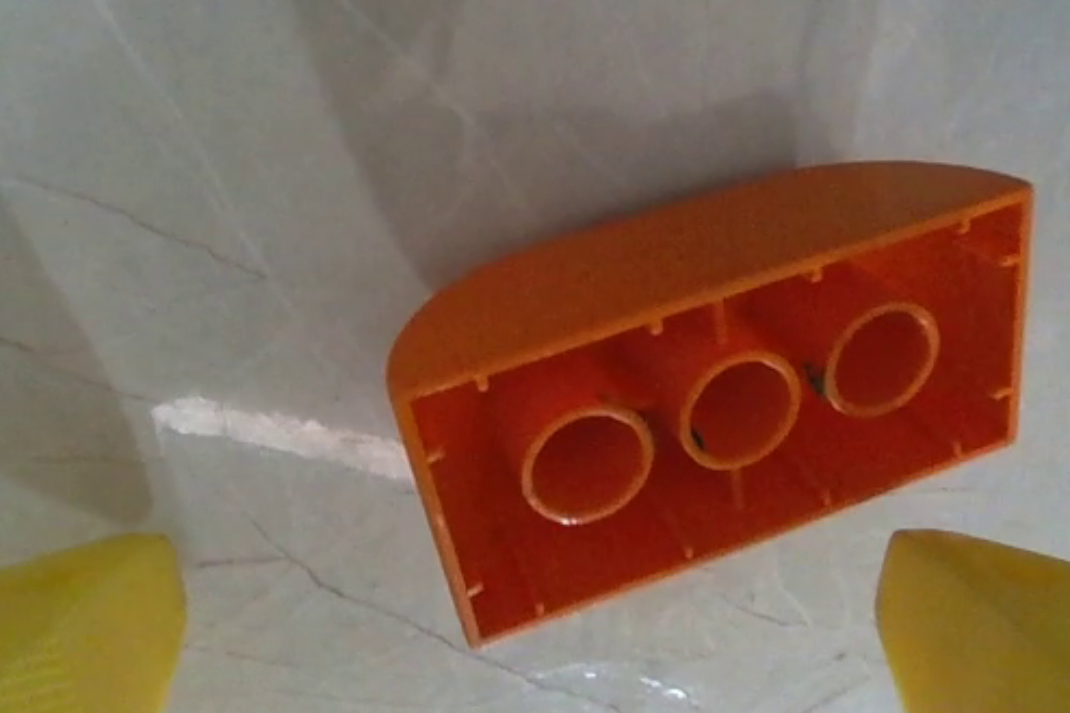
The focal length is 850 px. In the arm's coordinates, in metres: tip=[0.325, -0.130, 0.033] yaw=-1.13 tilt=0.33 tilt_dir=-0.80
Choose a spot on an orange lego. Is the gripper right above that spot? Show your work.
Orange lego: at (657, 389)
Spot straight below the gripper: (529, 578)
Error right in the image ≈ 0.012 m
Error up in the image ≈ 0.024 m
Image right, in the arm's axes = (cos(yaw), sin(yaw)) = (cos(-1.13), sin(-1.13)) = (0.427, -0.904)
Image up, in the arm's axes = (-sin(yaw), cos(yaw)) = (0.904, 0.427)
Move = error right × image right + error up × image up = 0.012 × (0.427, -0.904) + 0.024 × (0.904, 0.427) = (0.027, -0.001) m
Target = tip + move = (0.325, -0.130) + (0.027, -0.001) = (0.352, -0.131) m
Distance to move = √(0.027² + (-0.001)²) = 0.027 m
Lined up (within 0.02 m)? 0.027 ≥ 0.02, so no
